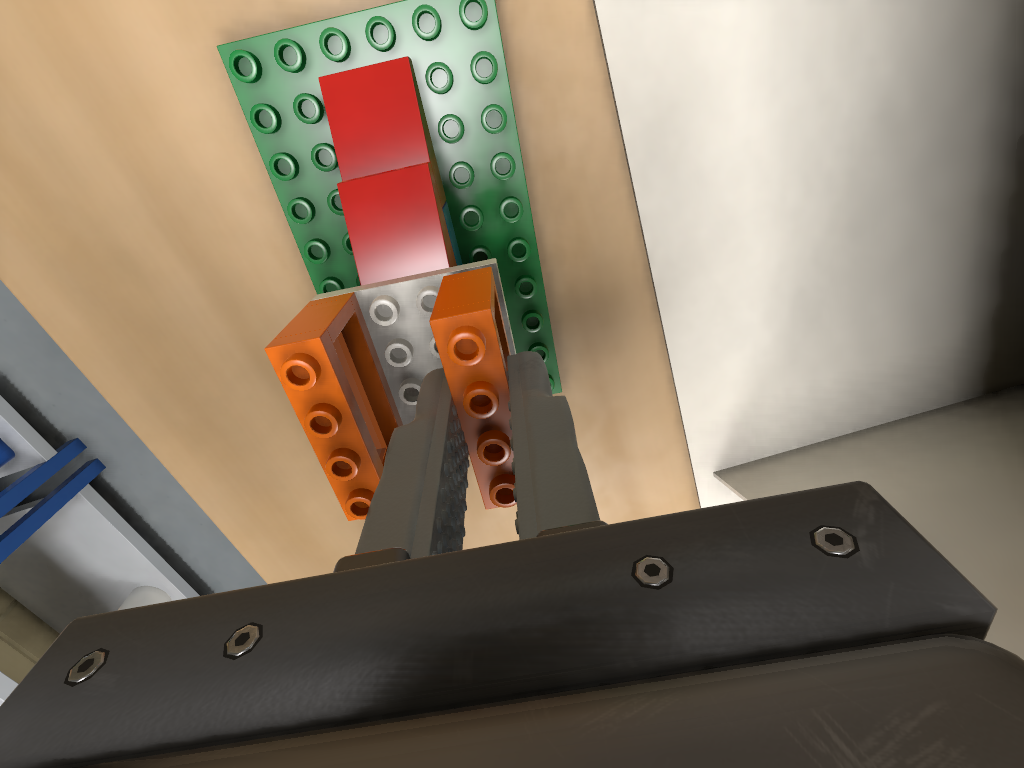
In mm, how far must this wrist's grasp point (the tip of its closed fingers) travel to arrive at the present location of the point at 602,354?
97

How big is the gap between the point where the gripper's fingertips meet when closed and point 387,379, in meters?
0.047

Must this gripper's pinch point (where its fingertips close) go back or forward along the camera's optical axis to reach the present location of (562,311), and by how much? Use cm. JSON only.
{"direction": "forward", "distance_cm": 7.1}

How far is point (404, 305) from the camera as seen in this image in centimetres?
16.6

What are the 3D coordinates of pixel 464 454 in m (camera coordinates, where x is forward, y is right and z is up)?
(0.131, -0.013, -0.019)

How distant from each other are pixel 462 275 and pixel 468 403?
0.147 ft

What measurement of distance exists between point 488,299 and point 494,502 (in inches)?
2.34

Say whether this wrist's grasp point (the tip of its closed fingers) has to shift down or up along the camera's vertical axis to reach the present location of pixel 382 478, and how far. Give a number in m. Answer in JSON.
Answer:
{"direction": "down", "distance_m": 0.019}

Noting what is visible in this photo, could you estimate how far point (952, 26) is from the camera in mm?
175

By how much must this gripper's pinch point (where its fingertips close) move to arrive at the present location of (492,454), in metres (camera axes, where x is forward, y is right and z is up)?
(-0.013, 0.002, -0.019)

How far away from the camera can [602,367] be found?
0.780ft

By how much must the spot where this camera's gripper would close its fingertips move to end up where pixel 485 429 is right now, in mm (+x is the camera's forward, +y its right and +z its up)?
(-16, 0, -11)

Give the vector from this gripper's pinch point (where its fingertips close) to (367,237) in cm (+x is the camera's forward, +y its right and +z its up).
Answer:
(1.3, -4.2, 5.1)

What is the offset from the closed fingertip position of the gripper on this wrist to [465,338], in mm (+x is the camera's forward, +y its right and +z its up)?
(-34, -4, 12)

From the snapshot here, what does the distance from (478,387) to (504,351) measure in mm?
37

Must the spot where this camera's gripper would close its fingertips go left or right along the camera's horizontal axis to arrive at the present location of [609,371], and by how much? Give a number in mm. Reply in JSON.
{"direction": "right", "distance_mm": 55}

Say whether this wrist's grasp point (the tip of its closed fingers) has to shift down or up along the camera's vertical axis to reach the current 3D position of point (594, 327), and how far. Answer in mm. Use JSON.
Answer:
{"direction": "up", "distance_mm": 28}

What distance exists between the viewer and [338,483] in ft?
0.501

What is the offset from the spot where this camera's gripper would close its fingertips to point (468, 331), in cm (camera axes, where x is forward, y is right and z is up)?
(-3.4, -0.3, 1.4)

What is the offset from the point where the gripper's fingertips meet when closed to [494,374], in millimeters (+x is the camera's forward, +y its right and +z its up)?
(-24, 3, 4)
